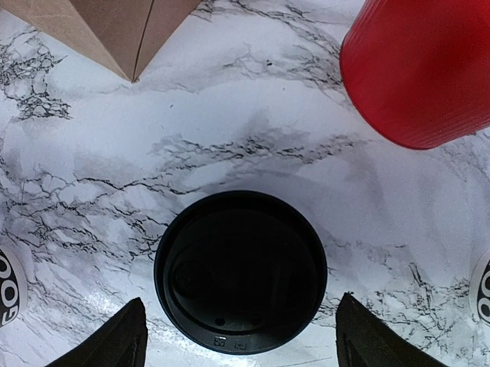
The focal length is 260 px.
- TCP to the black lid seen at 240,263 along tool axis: 2.5 cm
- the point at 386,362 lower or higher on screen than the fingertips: lower
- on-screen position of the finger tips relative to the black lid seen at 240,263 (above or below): below
